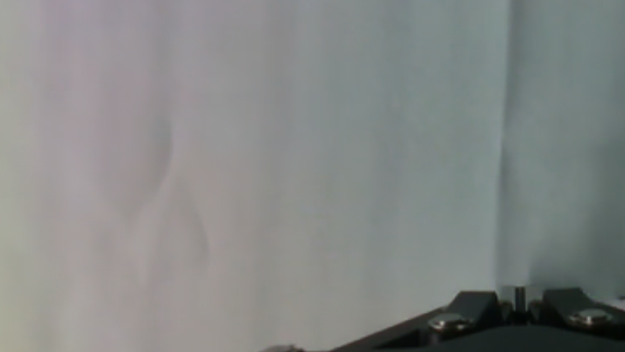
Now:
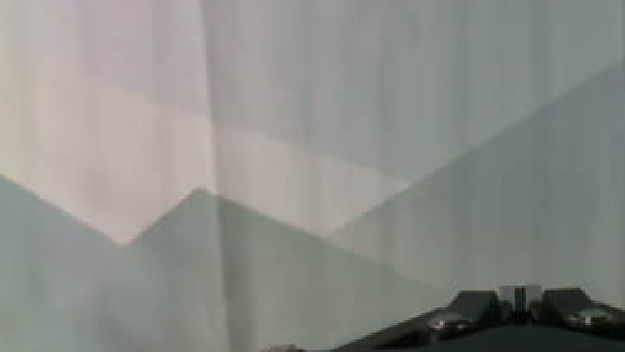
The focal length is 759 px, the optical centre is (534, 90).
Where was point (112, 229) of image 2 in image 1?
out of view
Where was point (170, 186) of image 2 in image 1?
out of view
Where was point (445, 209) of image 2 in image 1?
out of view
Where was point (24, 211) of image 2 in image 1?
out of view
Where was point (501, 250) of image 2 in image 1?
out of view
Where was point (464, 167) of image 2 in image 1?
out of view
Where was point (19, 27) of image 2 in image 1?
out of view
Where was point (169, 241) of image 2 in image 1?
out of view
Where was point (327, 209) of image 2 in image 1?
out of view
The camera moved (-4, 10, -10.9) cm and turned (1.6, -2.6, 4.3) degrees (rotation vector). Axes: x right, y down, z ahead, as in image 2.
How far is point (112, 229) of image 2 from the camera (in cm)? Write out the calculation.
Match in image 1: out of view, so can't triangulate
Estimated depth ~ 40.6 cm
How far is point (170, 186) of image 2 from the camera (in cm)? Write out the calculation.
Match in image 1: out of view, so can't triangulate
Estimated depth ~ 40.0 cm
